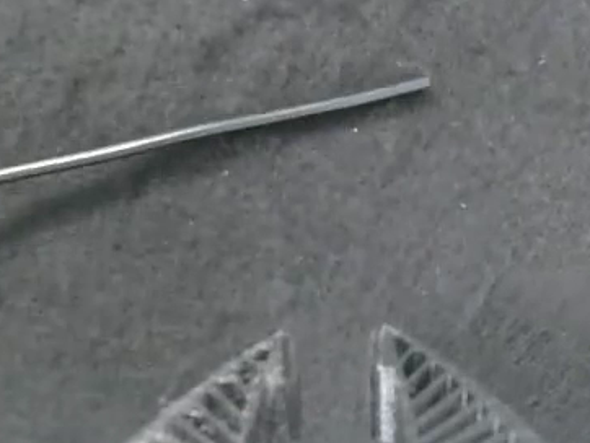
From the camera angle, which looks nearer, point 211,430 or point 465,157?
point 211,430

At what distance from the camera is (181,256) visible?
0.551ft

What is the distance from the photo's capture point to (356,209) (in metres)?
0.17

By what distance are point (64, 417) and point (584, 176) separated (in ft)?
0.42

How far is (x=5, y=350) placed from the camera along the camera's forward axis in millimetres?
167

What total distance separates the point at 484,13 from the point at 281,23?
0.05 meters

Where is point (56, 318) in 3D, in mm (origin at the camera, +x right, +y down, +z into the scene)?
(-52, 21, 168)

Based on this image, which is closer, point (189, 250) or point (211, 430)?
point (211, 430)

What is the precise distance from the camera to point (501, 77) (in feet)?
0.56

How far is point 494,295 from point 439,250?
0.053ft

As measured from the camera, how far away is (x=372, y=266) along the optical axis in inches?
6.48

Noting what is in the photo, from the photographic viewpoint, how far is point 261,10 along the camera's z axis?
176 mm

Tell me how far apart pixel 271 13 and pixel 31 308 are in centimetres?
8.6

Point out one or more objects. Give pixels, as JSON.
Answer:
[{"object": "thin black wire", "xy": [142, 145]}]

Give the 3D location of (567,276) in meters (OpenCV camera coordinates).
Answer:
(0.061, 0.012, 0.161)

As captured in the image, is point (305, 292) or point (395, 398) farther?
point (305, 292)

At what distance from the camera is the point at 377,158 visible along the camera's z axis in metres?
0.17

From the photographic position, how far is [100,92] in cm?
17.5
